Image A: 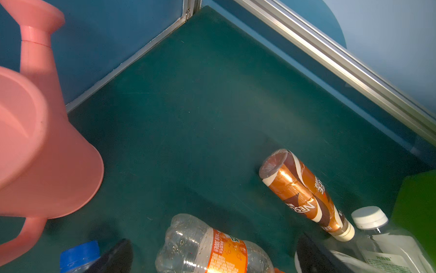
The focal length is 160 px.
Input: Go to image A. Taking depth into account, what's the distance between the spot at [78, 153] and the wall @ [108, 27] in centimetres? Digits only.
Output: 21.5
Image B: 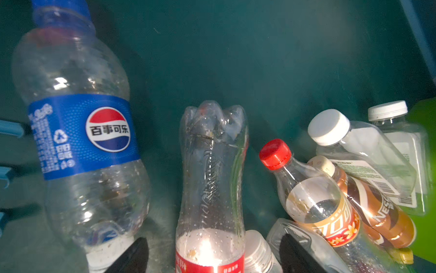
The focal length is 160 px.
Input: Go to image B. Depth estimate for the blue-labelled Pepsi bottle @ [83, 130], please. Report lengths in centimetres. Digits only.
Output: 9.3
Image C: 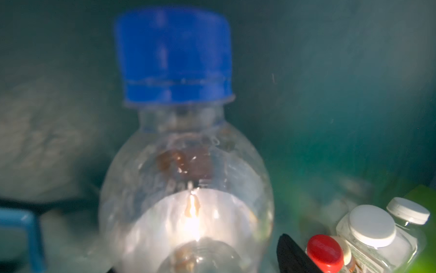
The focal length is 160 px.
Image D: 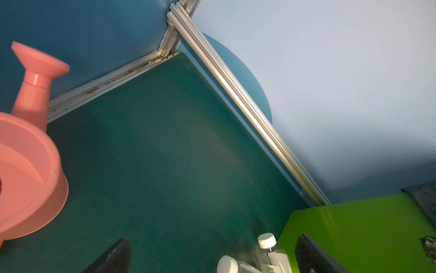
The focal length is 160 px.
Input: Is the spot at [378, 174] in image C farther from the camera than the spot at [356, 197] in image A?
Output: no
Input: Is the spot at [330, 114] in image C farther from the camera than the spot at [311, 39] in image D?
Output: no
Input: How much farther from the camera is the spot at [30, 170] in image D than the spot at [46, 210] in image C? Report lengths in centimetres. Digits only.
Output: 5.9
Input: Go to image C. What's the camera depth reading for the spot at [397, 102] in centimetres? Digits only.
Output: 19.1
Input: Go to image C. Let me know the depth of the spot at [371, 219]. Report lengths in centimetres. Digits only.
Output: 18.5
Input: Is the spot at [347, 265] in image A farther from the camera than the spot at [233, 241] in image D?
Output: no
